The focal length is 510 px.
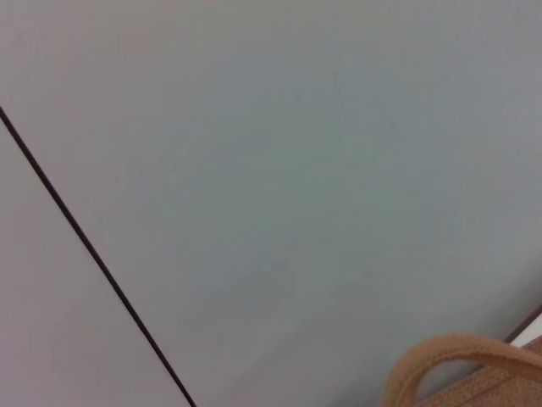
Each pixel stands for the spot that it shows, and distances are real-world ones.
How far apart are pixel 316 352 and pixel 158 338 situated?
133 millimetres

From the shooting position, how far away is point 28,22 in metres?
0.231

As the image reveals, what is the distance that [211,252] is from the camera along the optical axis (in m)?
0.314

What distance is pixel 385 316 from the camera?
1.381 ft

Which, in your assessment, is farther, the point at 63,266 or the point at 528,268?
the point at 528,268

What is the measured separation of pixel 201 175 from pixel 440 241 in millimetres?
231

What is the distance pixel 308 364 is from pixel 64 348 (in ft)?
0.602

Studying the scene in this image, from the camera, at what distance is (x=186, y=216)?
29.9cm

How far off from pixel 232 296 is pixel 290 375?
3.77 inches

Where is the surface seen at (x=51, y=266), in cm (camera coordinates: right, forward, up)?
(-11.0, 26.7, -3.1)

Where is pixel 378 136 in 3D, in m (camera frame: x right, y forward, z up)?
(0.079, 0.361, 0.049)

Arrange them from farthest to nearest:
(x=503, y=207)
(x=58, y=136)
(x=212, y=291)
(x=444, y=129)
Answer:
(x=503, y=207)
(x=444, y=129)
(x=212, y=291)
(x=58, y=136)

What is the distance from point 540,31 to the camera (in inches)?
16.54

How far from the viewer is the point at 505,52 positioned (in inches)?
15.97

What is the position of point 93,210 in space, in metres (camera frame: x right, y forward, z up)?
(-0.089, 0.269, -0.003)

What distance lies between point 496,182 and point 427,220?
0.273 feet

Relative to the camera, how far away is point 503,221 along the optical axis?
1.538 ft

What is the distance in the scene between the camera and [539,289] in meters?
0.535

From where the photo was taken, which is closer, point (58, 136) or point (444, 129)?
point (58, 136)

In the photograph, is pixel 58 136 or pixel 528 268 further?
pixel 528 268

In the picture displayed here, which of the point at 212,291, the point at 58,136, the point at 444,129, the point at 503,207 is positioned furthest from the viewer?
the point at 503,207

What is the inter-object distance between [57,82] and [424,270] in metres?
0.315

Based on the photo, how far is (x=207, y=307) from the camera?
32.3 cm
